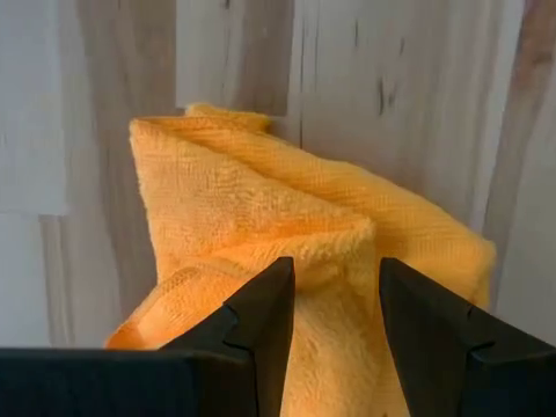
the bunched orange microfiber towel seen at (x=246, y=196) approach-axis distance ahead of gripper - 1 inch
the bunched orange microfiber towel seen at (x=246, y=196) L/R of the fingertips - left
